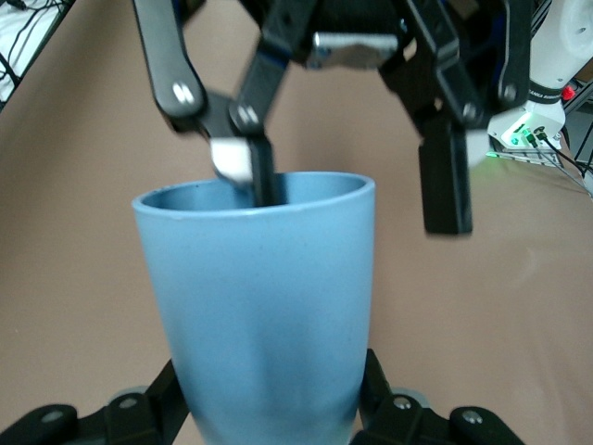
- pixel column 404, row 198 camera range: 27in
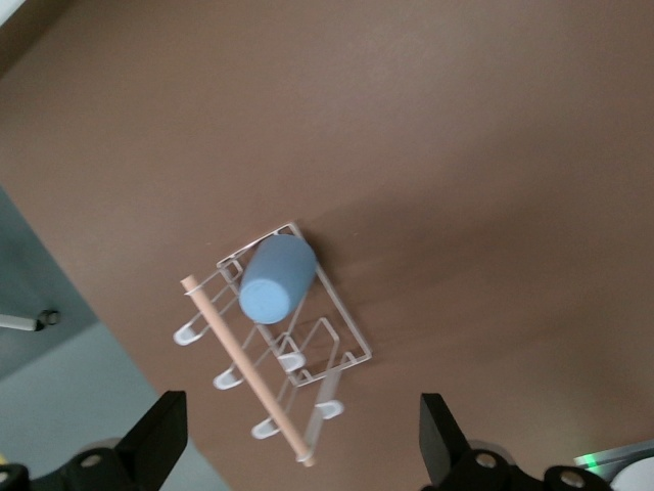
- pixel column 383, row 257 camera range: 21in
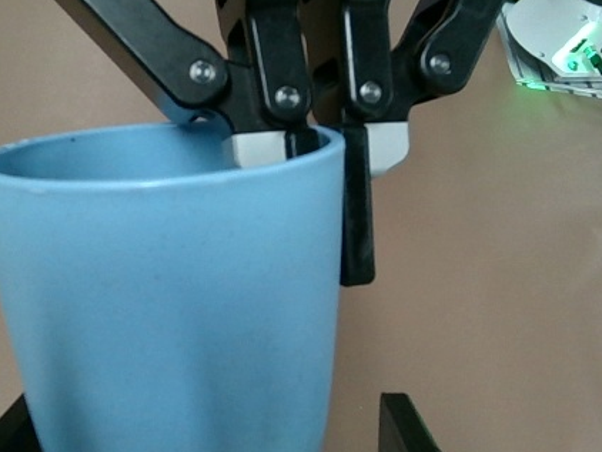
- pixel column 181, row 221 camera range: 3in
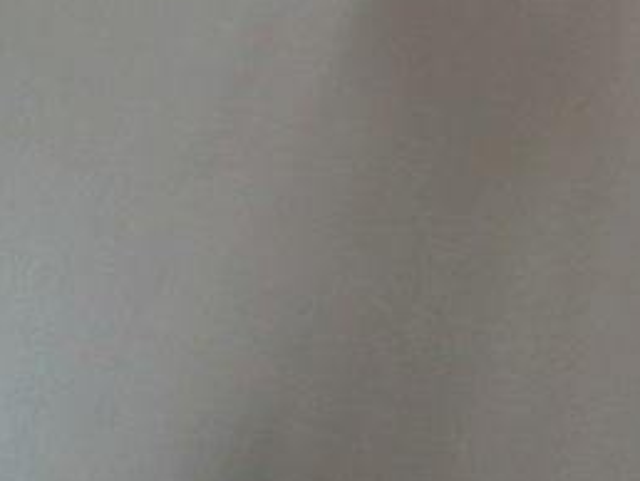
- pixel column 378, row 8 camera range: 21in
